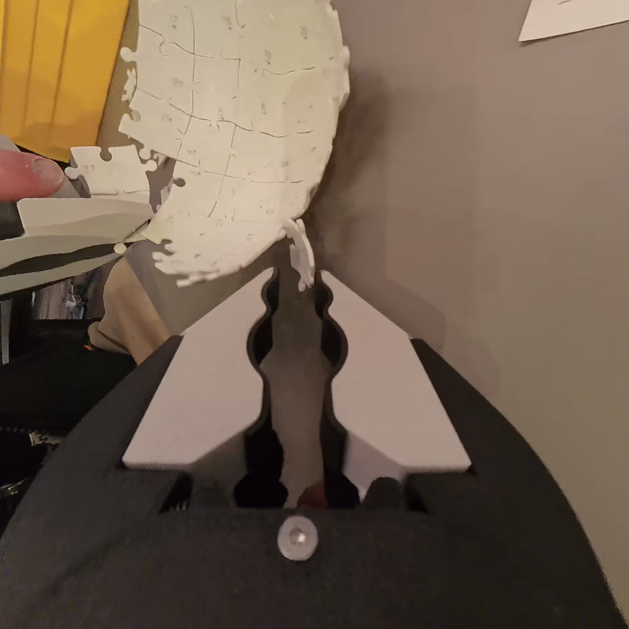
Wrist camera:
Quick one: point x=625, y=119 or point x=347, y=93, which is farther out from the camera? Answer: Point x=347, y=93
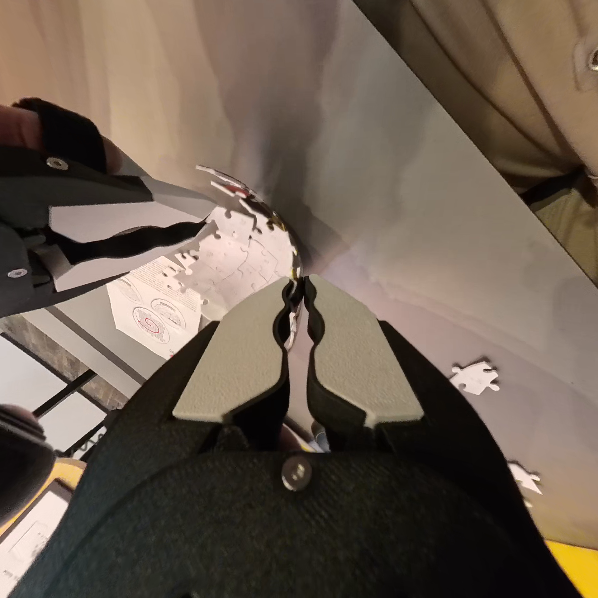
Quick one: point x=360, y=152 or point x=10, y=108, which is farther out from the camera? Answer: Point x=360, y=152
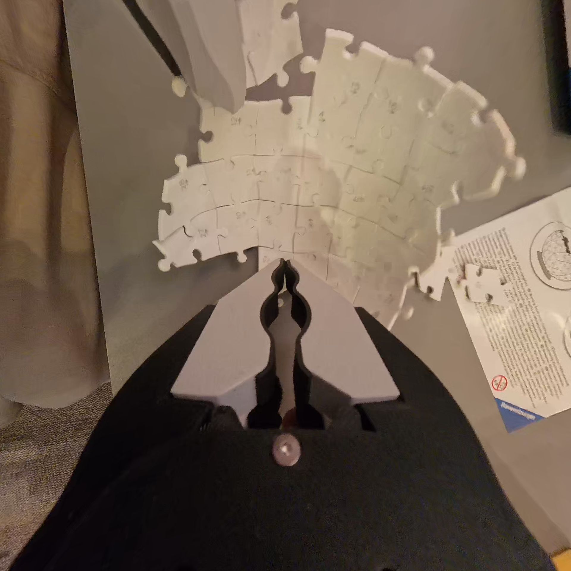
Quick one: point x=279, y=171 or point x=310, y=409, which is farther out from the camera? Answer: Point x=310, y=409
